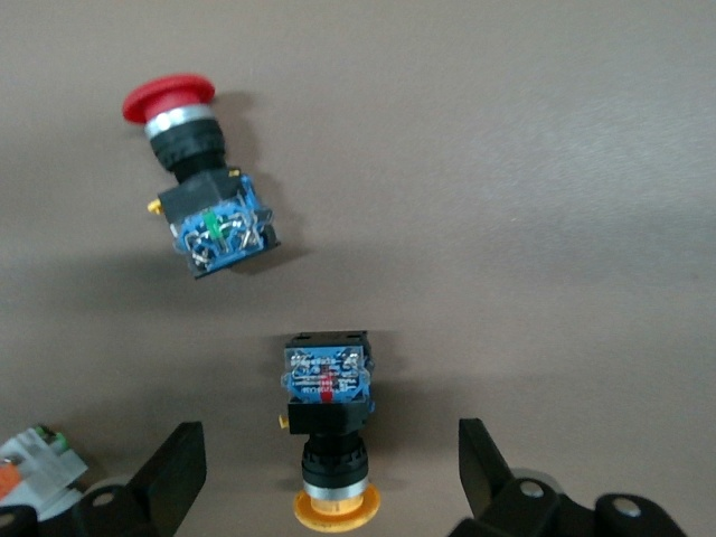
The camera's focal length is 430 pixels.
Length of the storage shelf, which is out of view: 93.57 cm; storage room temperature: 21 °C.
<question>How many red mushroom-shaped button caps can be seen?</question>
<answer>Just one</answer>
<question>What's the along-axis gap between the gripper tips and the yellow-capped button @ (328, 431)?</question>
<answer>about 16 mm</answer>
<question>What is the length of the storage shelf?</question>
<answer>93.57 cm</answer>
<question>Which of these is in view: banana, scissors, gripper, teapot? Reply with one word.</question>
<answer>Gripper</answer>
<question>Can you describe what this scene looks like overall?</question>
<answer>Push-button switches with blue, see-through sections lie on a plain greyish-beige surface, one with a red cap and the other with a yellow cap. Black gripper fingers reach in from the bottom corners. A light grey part with a bit of orange is partly visible at the lower left.</answer>
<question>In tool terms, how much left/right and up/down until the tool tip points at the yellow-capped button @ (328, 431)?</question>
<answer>left 3 mm, then down 10 mm</answer>
